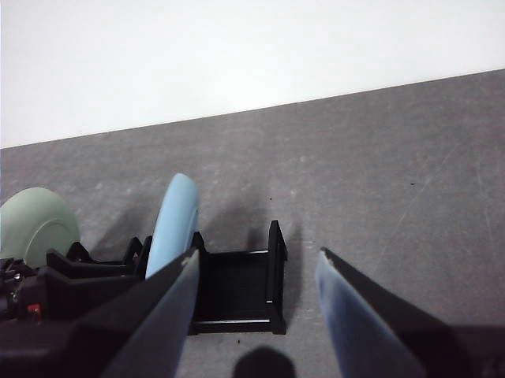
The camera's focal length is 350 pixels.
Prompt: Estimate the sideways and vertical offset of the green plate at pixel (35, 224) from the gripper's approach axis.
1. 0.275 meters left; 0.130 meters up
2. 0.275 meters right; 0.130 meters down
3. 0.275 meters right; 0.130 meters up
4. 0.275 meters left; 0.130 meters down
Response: 4. 0.275 meters left; 0.130 meters down

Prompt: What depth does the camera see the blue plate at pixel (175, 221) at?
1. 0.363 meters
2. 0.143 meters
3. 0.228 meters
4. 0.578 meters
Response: 1. 0.363 meters

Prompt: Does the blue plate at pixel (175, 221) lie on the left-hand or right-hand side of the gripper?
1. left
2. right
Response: 1. left

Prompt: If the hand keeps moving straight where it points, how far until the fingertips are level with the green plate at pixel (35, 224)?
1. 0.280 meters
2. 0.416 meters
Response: 1. 0.280 meters

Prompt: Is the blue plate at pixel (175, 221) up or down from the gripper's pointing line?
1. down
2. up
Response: 1. down

